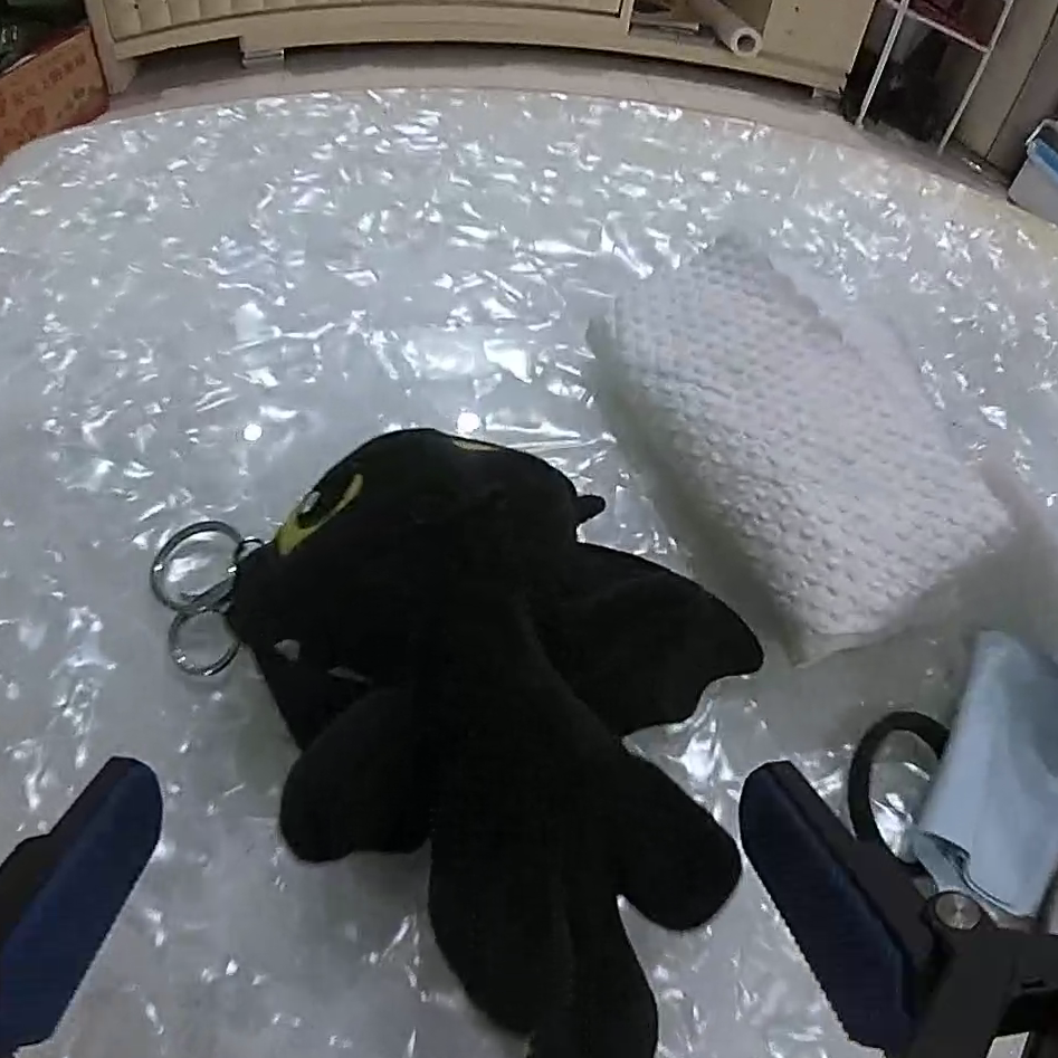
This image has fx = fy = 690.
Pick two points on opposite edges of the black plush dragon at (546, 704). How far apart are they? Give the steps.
True size ≈ 8.6 cm
Edges: (404, 851), (673, 573)
Size in pixels = √((673 − 404)² + (851 − 573)²) = 387 px
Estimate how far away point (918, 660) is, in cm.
17.5
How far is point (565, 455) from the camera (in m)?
0.202
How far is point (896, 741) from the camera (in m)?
0.165
